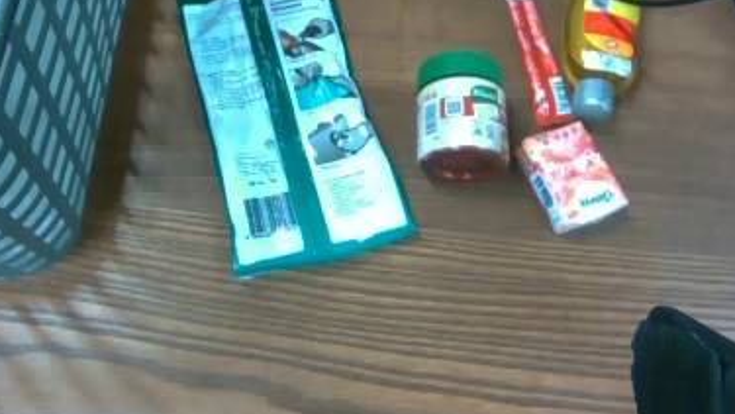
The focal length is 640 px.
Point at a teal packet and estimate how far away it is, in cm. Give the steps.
Location: (308, 177)
Endpoints: (208, 123), (357, 91)
Size in pixels = √((357 − 208)² + (123 − 91)²) = 152 px
True size ≈ 12.3 cm
Distance from the camera = focal length × true size ÷ size in pixels = 640 × 12.3 ÷ 152 = 51.8 cm
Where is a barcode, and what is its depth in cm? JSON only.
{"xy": [269, 210], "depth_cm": 47.5}
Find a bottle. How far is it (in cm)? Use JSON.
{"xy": [600, 22], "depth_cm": 52.7}
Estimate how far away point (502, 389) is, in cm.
44.0
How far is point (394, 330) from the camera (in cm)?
45.5
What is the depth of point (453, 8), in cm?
58.4
